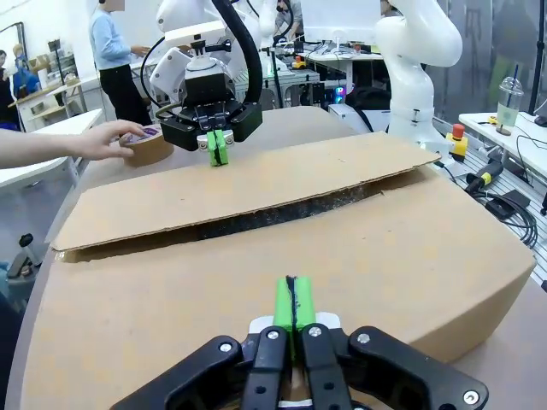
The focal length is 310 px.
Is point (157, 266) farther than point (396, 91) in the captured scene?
No

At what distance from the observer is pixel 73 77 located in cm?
275.3

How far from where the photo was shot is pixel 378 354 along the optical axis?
0.09 meters

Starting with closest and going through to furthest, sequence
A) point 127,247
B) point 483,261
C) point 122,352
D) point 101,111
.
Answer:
point 122,352 → point 483,261 → point 127,247 → point 101,111

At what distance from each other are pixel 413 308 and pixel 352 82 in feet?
7.27

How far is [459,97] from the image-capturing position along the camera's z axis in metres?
2.61

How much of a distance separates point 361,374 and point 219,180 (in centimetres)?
19.9

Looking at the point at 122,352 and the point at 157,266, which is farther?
the point at 157,266

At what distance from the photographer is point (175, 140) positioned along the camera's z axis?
12.94 inches

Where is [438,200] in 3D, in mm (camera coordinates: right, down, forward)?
(134, -15, 232)

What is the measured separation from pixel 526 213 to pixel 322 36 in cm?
189.6

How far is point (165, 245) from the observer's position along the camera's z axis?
0.694ft

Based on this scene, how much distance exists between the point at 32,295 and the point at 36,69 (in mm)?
4622

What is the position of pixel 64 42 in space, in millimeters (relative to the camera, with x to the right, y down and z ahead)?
(-2877, -2377, 2965)

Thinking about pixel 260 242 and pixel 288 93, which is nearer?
pixel 260 242

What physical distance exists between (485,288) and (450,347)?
0.05 metres

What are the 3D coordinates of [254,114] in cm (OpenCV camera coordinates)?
(-2.6, -11.7, 33.7)

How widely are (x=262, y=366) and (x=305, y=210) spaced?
0.15 meters

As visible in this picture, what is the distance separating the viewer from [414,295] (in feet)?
0.53

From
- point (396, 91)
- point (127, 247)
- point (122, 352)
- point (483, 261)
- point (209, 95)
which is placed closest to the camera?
point (122, 352)

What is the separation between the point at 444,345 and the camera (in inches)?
6.66

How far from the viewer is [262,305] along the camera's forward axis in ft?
0.53

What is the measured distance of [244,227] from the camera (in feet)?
0.73
